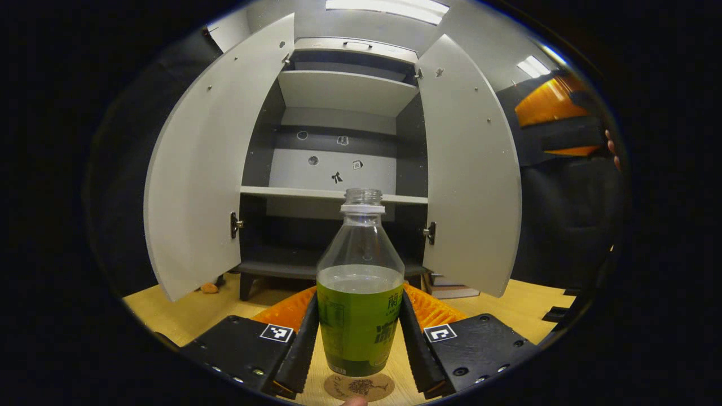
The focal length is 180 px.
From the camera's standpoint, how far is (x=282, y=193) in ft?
1.122

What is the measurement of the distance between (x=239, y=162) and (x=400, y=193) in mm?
516

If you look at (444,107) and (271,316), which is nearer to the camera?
(271,316)

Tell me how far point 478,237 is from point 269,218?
60.6cm

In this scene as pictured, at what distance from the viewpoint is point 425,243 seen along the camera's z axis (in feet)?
1.399

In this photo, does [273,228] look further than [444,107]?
Yes

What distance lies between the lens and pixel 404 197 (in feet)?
1.311

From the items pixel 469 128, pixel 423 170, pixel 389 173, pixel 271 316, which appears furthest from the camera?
pixel 389 173

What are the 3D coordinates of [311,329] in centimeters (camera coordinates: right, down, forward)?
(-3.2, 9.2, 8.8)

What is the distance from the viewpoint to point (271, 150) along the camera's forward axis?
1.802 ft

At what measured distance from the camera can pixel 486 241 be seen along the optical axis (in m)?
0.241

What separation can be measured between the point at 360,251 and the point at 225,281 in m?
0.583

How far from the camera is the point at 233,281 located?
436 mm

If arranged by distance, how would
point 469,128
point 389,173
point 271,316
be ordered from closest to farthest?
point 271,316
point 469,128
point 389,173

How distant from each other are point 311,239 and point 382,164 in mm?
411

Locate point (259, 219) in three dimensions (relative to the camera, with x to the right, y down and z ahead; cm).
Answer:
(-30.3, 4.7, 48.0)

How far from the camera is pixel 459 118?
0.293 m

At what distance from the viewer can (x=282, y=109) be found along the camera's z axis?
0.559m

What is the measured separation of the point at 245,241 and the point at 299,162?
1.212 ft

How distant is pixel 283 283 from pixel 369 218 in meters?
0.543

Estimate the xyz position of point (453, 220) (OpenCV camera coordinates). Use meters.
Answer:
(0.189, 0.035, 0.331)

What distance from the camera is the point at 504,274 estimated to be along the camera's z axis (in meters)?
0.190

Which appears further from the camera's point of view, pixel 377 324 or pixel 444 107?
pixel 444 107
